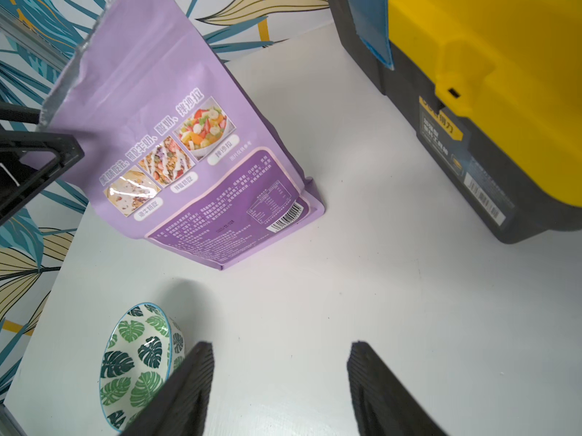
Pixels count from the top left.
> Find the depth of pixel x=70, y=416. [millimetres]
That's 371 mm.
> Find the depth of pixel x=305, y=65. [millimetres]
That's 399 mm.
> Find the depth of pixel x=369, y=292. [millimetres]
That's 250 mm.
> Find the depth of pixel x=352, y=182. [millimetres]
That's 296 mm.
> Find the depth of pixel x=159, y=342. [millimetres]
That's 329 mm.
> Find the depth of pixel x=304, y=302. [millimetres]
That's 274 mm.
